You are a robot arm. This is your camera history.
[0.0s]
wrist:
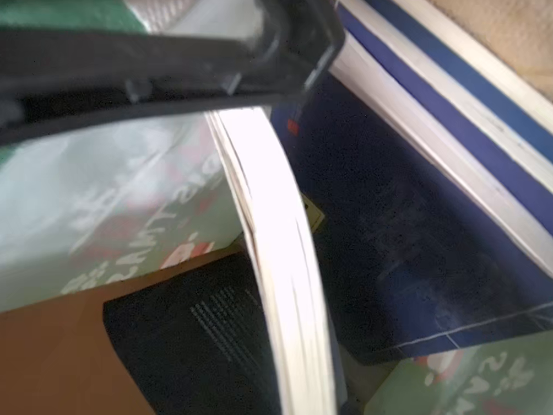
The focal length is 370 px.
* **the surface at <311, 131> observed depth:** 6.3 inches
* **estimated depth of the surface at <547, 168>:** 4.3 inches
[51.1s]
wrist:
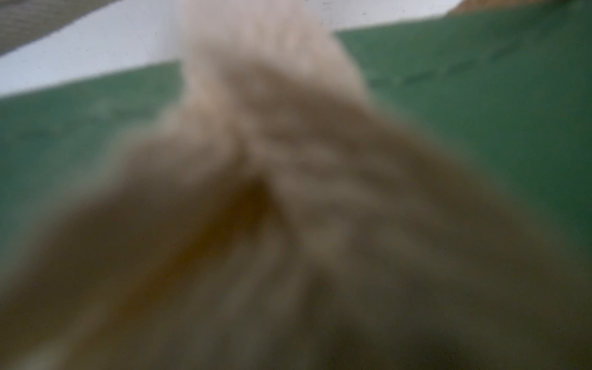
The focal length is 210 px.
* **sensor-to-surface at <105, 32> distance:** 7.9 inches
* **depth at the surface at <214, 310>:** 3.3 inches
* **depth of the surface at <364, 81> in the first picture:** 5.0 inches
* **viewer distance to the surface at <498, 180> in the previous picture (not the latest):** 4.6 inches
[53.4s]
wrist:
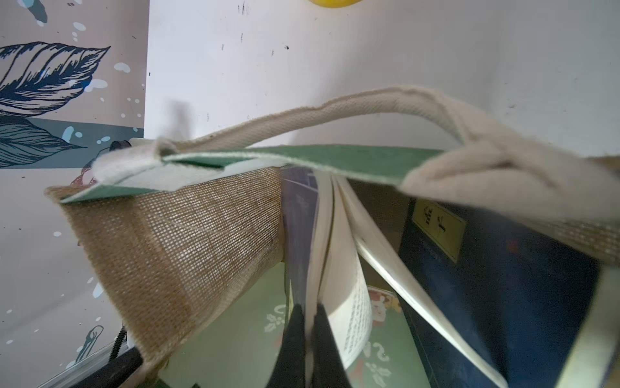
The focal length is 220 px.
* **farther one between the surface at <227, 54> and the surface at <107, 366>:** the surface at <227, 54>
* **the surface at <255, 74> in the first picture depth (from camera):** 2.4 inches
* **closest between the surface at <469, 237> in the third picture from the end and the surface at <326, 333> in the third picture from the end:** the surface at <326, 333> in the third picture from the end
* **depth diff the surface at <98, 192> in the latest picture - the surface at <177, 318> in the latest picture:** -0.8 inches
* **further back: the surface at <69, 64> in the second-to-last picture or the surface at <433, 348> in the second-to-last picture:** the surface at <69, 64> in the second-to-last picture
